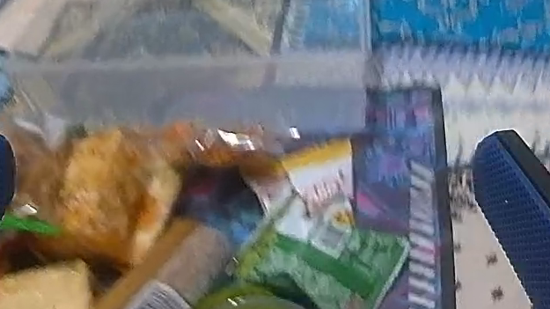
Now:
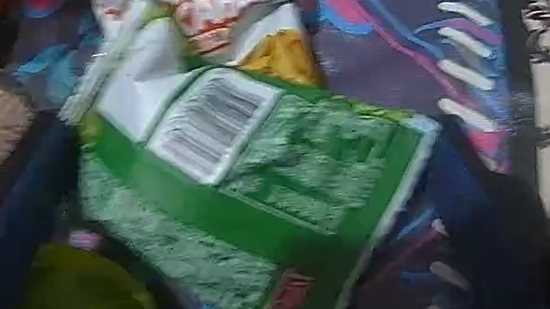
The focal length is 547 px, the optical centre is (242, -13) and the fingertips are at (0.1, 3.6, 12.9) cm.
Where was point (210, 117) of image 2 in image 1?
[331, 233]
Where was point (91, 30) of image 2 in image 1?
[237, 208]
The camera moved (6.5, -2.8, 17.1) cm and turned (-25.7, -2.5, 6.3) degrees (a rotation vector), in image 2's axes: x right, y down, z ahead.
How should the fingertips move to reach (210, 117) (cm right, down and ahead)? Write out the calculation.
Match in image 1: (331, 233)
Lens distortion: too large to triangulate
Depth ≈ 10.1 cm
Right of the camera = (x - centre x) · depth / focal length = (210 - 242) · 10.1 / 547 = -0.6 cm
Down from the camera = (y - centre y) · depth / focal length = (117 - (-13)) · 10.1 / 547 = 2.4 cm
From the fingertips = (right, down, depth) - fingertips = (-0.6, 2.4, 10.1) - (0.1, 3.6, 12.9) = (-0.7, -1.2, -2.8) cm
Would the fingertips close on that exact spot? no
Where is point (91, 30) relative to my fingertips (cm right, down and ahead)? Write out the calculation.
Match in image 1: (237, 208)
Lens distortion: noticeable, but triangulation still works here
Without the rotation = (237, 208) rotated by (25.7, 2.5, -6.3) degrees = (270, -50)
Disparity in x = 270 - 91 = 179 px
Pixels from centre = 270 - 242 = 28 px
Depth = (focal length · move right - pixels from centre · move ahead) / disparity = (547 · 6.5 - 28 · 17.1) / 179 = (3555.5 - 478.8) / 179 = 3076.7 / 179 = 17.2 cm
Right of the camera ≈ -4.9 cm
Down from the camera ≈ 1.4 cm
From the fingertips = (right, down, depth) - fingertips = (-4.9, 1.4, 17.2) - (0.1, 3.6, 12.9) = (-5.0, -2.2, 4.3) cm
Would the fingertips close on that exact spot? no
